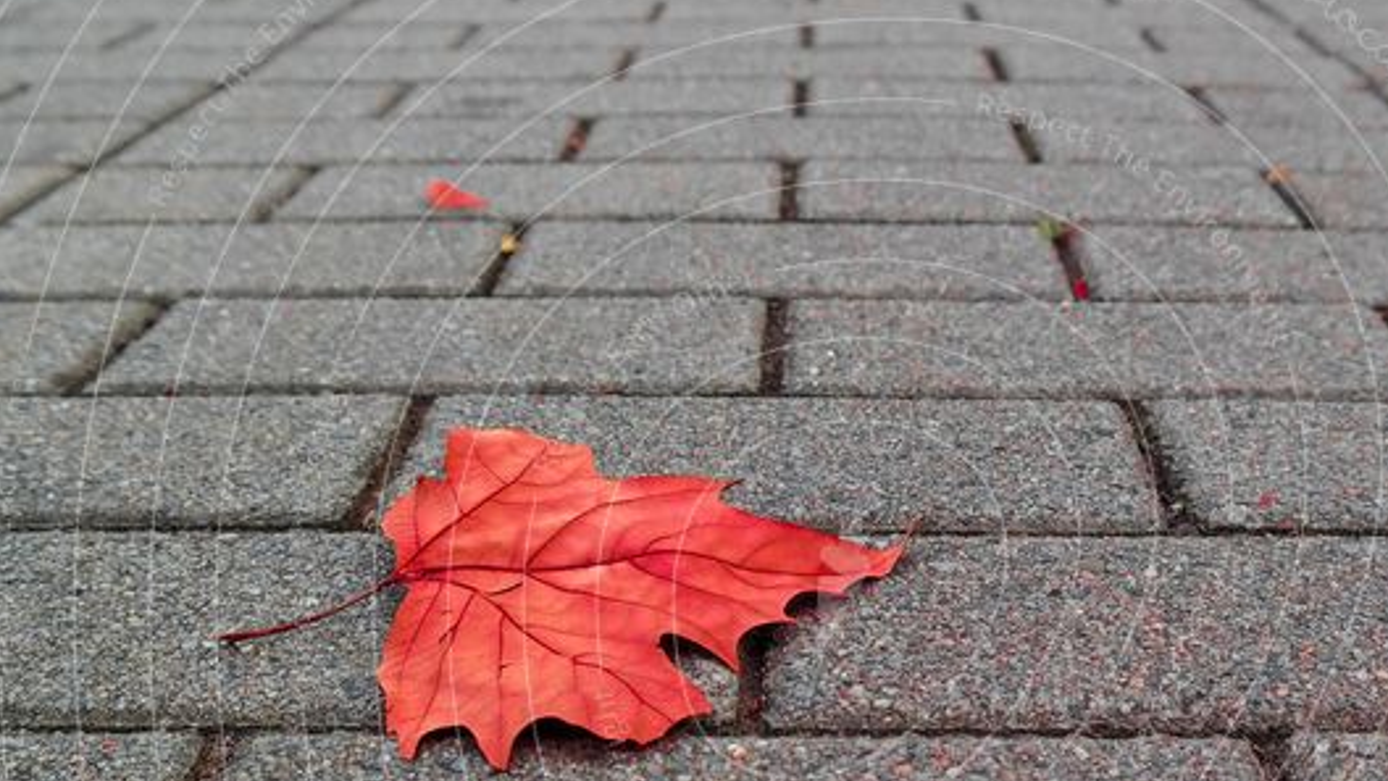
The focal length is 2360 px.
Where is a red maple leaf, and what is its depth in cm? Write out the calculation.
Location: (574, 592)
Endpoints: (227, 640), (900, 550)
Size in the image = √((900 − 227)² + (640 − 550)²) = 679 px
Actual size ≈ 13.4 cm
Depth = focal length × actual size / size in the image = 2360 × 13.4 / 679 = 46.6 cm
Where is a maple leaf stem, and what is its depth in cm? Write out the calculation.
Location: (314, 616)
Endpoints: (227, 645), (398, 579)
Size in the image = √((398 − 227)² + (645 − 579)²) = 183 px
Actual size ≈ 3.6 cm
Depth = focal length × actual size / size in the image = 2360 × 3.6 / 183 = 46.4 cm
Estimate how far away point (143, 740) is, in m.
0.436
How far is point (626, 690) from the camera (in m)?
0.439
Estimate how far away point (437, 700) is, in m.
0.438
